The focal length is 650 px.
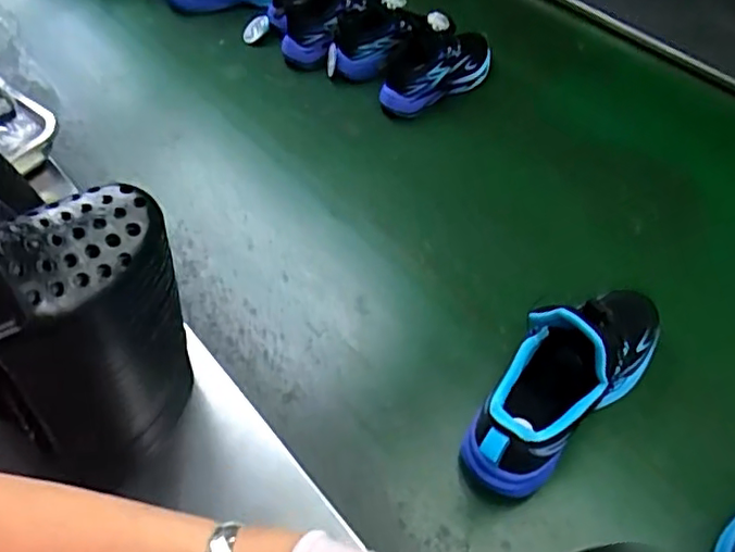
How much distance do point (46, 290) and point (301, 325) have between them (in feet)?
1.04

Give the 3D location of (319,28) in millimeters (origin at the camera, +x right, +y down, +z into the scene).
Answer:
(-71, -362, 958)

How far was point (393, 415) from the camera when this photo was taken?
26.80 inches

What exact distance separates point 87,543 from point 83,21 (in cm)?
102.9

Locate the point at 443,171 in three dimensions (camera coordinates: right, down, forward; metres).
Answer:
(0.098, -0.136, 0.846)

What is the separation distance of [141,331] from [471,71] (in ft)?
2.02

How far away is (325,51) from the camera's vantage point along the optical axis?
97.7 cm

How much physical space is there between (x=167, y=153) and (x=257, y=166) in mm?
153

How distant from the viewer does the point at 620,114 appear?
2.933 feet

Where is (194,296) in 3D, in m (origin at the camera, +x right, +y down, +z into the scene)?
(-0.196, 0.023, 0.740)

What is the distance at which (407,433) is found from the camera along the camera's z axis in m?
0.68

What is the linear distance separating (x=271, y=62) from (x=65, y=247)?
2.125 ft

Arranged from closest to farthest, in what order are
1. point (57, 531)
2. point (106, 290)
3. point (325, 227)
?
point (57, 531), point (106, 290), point (325, 227)

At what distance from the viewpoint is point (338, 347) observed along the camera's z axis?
27.09 inches

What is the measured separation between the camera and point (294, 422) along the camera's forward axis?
2.113 feet

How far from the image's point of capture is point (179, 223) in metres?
0.79

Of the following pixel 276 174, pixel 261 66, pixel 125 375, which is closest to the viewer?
pixel 125 375

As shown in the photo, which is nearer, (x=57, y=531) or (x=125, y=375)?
(x=57, y=531)

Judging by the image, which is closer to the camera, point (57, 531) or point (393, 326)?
point (57, 531)

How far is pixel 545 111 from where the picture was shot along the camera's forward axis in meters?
0.93

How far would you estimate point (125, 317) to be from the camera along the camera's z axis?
492 mm

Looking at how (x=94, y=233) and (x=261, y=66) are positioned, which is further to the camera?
(x=261, y=66)

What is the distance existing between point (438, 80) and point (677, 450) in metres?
0.55
